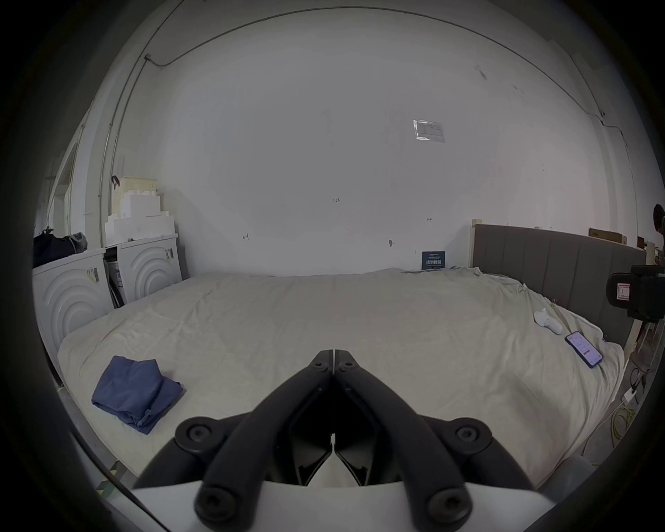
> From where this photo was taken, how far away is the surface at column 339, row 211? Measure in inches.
roughly 47.4 inches
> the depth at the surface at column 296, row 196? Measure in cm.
roughly 120.2 centimetres
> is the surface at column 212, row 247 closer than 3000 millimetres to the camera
yes
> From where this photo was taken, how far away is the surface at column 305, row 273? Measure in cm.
roughly 129.9 centimetres
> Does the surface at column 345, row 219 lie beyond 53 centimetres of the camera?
yes
